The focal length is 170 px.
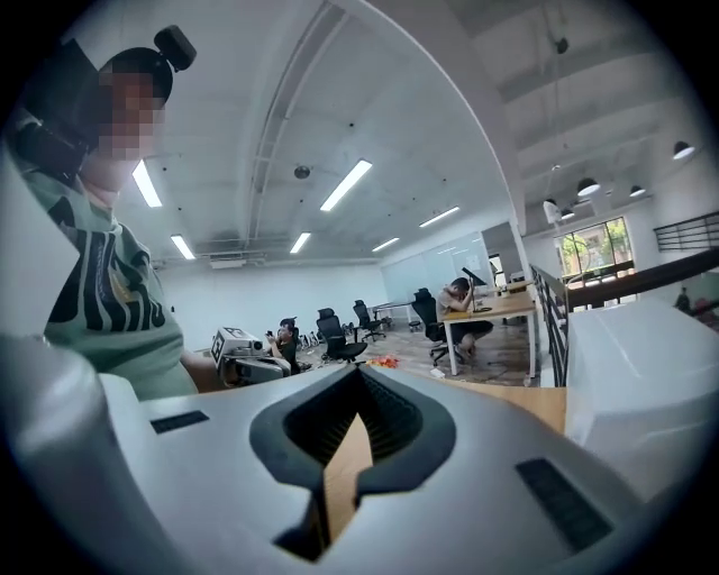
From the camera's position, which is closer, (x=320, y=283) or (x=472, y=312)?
(x=472, y=312)

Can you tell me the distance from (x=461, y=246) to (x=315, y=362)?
5047 millimetres

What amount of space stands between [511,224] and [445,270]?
7.590ft

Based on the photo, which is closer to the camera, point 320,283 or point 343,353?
point 343,353

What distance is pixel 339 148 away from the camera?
236.7 centimetres

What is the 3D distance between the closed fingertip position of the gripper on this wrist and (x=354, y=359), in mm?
2808

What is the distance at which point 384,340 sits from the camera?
415.7cm

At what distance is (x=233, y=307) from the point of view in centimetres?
408.9

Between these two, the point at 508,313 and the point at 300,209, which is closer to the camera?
the point at 508,313

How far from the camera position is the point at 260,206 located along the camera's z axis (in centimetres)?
295.8

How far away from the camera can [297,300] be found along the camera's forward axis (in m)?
5.08

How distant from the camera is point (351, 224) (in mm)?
5301

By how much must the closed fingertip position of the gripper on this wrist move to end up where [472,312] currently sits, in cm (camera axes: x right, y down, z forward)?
(125.0, 26.2, 161.0)

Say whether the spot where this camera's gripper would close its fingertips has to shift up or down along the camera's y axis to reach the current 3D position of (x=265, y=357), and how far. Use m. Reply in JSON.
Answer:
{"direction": "down", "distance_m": 0.093}

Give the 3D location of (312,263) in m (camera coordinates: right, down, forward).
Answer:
(-1.637, -0.716, 5.509)

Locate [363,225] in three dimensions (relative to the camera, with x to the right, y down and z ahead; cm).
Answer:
(4.1, -199.9, 551.5)

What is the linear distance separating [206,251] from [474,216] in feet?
24.94

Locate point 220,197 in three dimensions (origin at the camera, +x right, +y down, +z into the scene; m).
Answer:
(-2.588, -1.609, 2.381)

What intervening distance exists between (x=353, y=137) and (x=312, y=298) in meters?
4.44

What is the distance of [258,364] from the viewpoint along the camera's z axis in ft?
0.81

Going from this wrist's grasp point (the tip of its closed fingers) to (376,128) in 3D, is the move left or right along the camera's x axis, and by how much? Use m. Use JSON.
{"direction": "right", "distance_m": 0.233}

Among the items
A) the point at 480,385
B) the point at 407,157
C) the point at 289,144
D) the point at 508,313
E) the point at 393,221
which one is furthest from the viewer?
the point at 393,221

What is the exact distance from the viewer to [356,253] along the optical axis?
6177 millimetres

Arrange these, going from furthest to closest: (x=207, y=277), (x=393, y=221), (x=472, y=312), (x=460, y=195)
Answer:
1. (x=393, y=221)
2. (x=460, y=195)
3. (x=207, y=277)
4. (x=472, y=312)

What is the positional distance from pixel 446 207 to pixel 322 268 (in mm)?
4567

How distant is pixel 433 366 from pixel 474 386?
1840mm

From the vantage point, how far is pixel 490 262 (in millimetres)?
4146
